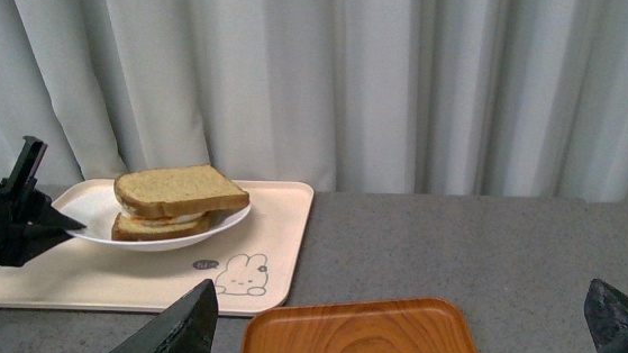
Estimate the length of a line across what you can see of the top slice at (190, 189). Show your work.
Real span: about 14.2 cm
Endpoints: (116, 197), (237, 184)
Span in pixels = sqrt((237 - 116)^2 + (197 - 184)^2) = 122 px
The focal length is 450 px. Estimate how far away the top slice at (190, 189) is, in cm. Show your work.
Depth = focal length * real span / span in pixels = 450 * 14.2 / 122 = 52.4 cm
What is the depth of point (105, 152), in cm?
67.4
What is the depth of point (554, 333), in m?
0.450
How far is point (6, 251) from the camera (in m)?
0.443
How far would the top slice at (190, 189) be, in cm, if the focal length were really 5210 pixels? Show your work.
Depth = focal length * real span / span in pixels = 5210 * 14.2 / 122 = 606.4 cm
